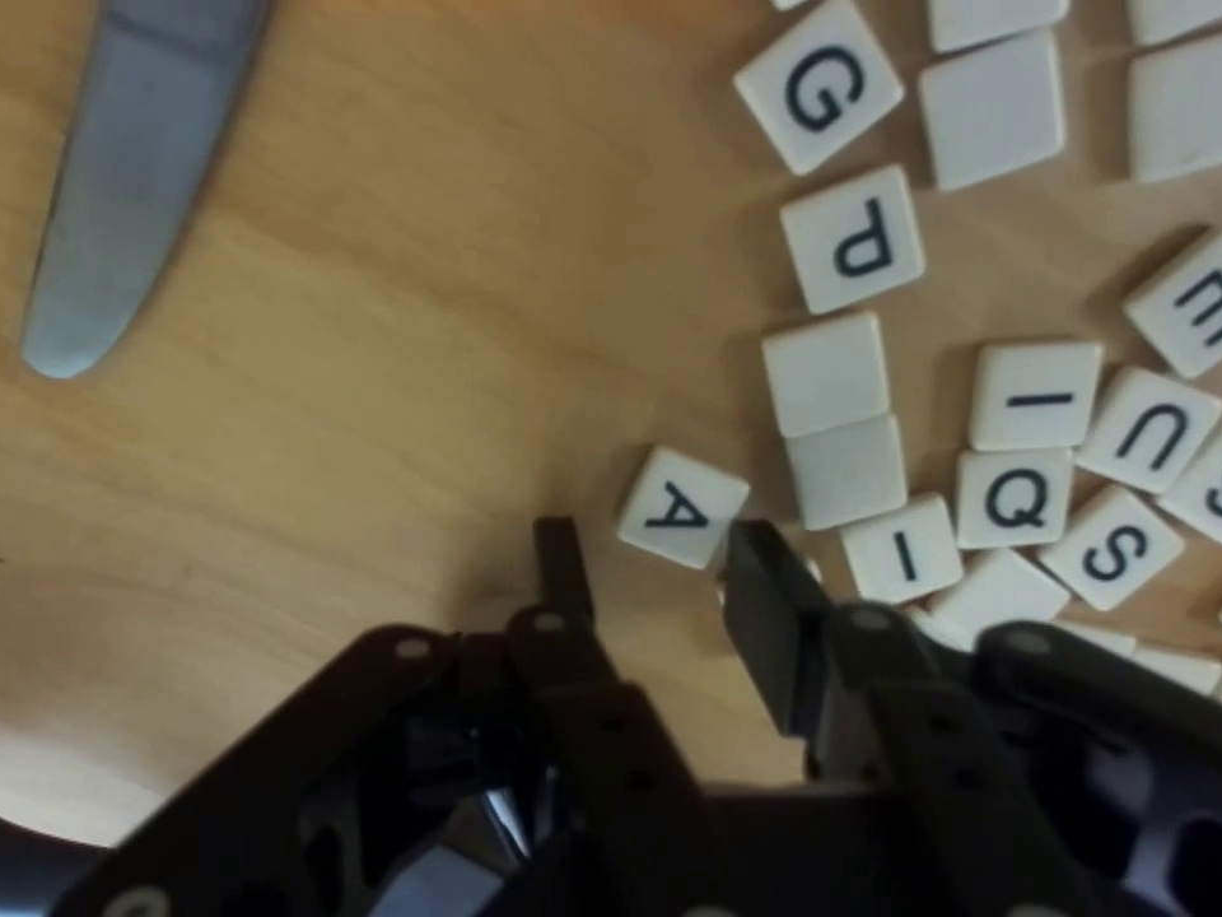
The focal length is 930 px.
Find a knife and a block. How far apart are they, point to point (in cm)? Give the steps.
Knife: at (169, 55), depth ≈ 14.0 cm
Block: at (820, 87), depth ≈ 13.8 cm
Gap in the image plane ≈ 9.7 cm
Depth gap = 14.0 - 13.8 = 0.2 cm
Straight-line distance = √(gap in the image plane² + depth gap²) = √(9.7² + 0.2²) = 9.7 cm
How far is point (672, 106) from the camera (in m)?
0.143
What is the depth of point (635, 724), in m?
0.097
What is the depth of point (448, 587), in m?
0.179
